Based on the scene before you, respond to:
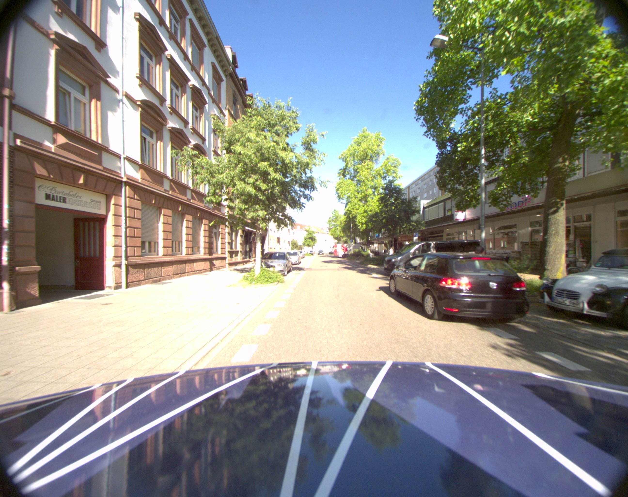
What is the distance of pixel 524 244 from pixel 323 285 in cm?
1371

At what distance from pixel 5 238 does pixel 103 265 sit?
2.79 meters

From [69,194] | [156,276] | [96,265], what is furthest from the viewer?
[156,276]

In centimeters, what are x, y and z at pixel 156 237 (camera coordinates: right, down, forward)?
(-735, -60, 1019)

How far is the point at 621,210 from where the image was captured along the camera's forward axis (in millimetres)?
10031

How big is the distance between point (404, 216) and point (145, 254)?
1933 centimetres

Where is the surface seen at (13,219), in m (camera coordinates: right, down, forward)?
(-7.39, -0.76, 5.41)

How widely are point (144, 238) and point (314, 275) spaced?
8828 mm

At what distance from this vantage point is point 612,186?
8824 mm

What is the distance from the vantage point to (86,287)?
310 inches

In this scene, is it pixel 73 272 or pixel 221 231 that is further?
pixel 221 231

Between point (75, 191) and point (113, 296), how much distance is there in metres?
3.55

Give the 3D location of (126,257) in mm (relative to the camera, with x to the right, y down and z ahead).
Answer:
(-7193, 264, 8407)

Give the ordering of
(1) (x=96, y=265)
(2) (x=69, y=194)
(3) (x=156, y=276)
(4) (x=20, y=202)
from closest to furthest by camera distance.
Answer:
(4) (x=20, y=202) → (2) (x=69, y=194) → (1) (x=96, y=265) → (3) (x=156, y=276)

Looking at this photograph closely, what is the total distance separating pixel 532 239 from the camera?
47.0 feet

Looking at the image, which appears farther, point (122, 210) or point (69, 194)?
point (122, 210)

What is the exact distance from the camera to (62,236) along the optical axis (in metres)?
8.05

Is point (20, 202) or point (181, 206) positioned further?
point (181, 206)

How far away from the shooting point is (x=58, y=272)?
26.6 feet

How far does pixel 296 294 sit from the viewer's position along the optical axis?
824 cm

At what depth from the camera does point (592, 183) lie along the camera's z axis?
9.45 m

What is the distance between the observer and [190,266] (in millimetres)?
12608

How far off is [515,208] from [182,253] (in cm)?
1942
